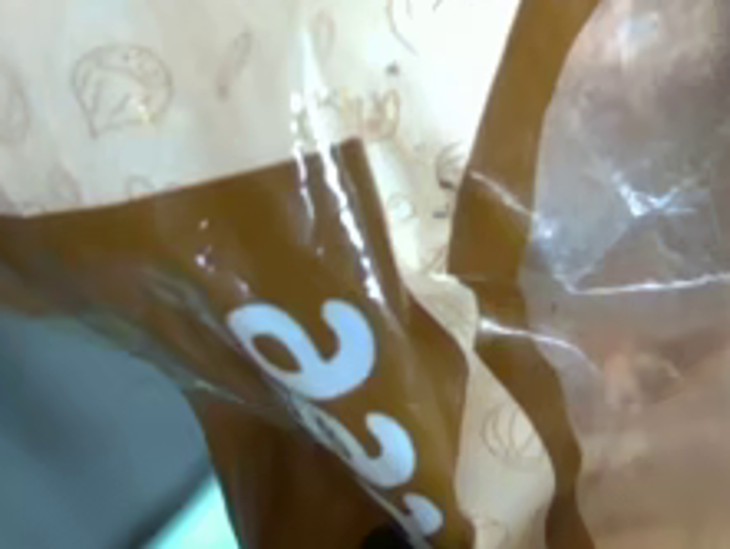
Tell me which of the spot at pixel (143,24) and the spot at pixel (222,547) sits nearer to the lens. the spot at pixel (143,24)
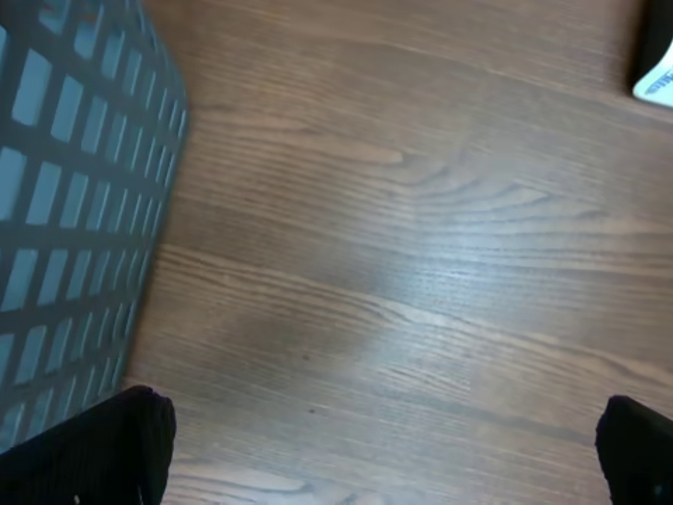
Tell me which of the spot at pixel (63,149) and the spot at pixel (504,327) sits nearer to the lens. the spot at pixel (63,149)
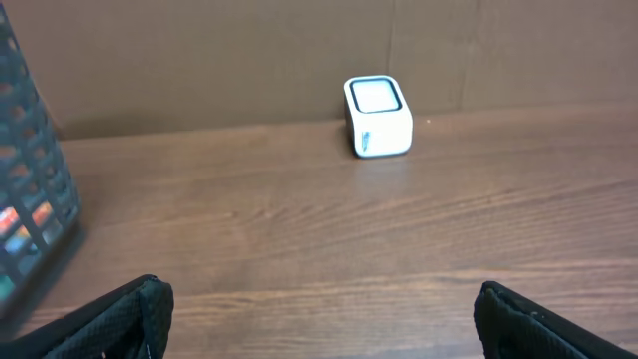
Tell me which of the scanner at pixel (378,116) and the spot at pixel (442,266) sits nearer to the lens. the spot at pixel (442,266)
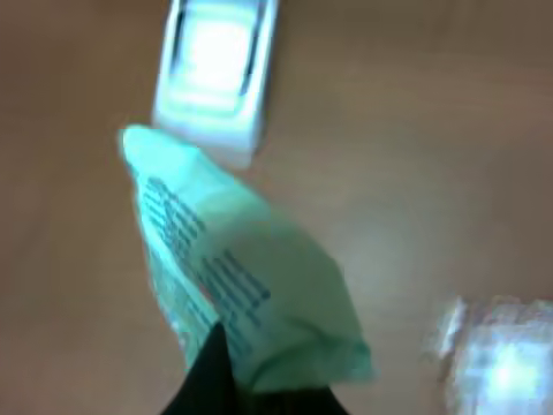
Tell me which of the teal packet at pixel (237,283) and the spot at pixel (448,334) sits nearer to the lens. the teal packet at pixel (237,283)
